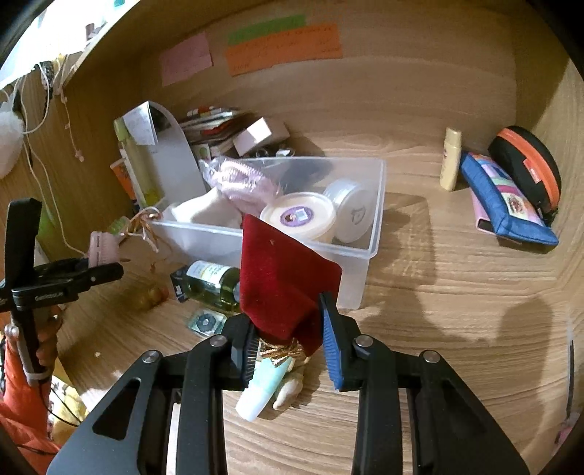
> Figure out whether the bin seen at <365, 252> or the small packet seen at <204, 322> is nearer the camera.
bin
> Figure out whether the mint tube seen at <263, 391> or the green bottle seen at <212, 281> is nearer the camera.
mint tube
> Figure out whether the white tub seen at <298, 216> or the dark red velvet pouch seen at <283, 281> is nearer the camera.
dark red velvet pouch
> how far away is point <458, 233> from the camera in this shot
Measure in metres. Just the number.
0.225
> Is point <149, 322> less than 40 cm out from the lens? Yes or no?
Yes
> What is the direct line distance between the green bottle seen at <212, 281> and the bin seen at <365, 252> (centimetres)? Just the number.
12.9
